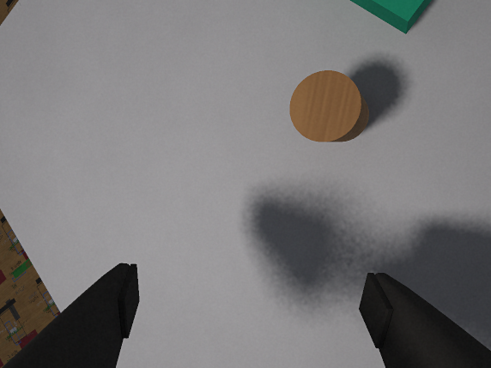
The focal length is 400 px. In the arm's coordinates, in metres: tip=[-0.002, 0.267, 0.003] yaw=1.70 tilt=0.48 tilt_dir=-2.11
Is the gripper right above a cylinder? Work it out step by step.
Cylinder: pixel (329, 108)
Spot straight below the gripper: (299, 234)
Offset right in the picture ~ 0.020 m
Offset up in the picture ~ 0.066 m
Picture right, in the arm's axes = (cos(yaw), sin(yaw)) = (cos(1.70), sin(1.70)) = (-0.129, 0.992)
Picture up, in the arm's axes = (-sin(yaw), cos(yaw)) = (-0.992, -0.129)
Move = offset right * picture right + offset up * picture up = 0.020 * (-0.129, 0.992) + 0.066 * (-0.992, -0.129) = (-0.068, 0.011) m
Goal = tip + move = (-0.002, 0.267) + (-0.068, 0.011) = (-0.070, 0.278) m
Distance to move = sqrt((-0.068)**2 + 0.011**2) = 0.069 m
Lined up (within 0.02 m)? 0.069 >= 0.02, so no
